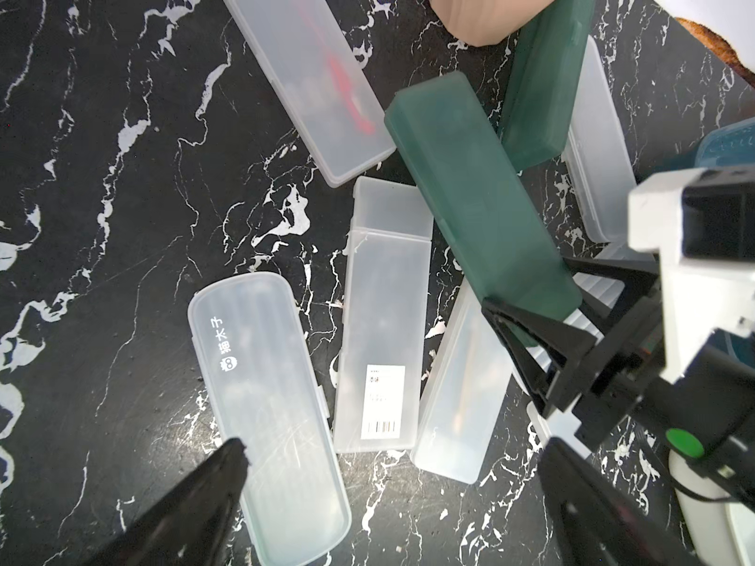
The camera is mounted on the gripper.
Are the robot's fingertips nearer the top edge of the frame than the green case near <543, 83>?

no

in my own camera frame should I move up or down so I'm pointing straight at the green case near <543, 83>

up

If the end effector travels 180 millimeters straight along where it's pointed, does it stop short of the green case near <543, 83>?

yes

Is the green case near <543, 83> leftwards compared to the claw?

no

